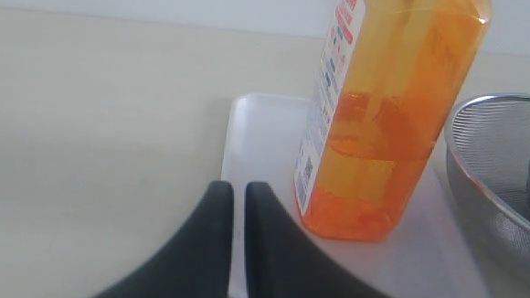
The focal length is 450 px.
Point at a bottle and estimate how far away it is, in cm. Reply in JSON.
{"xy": [409, 24], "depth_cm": 23.3}
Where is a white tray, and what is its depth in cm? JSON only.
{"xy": [424, 266], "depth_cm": 33.1}
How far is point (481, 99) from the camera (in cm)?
38.2
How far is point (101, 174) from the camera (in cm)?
37.3
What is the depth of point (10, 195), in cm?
34.5
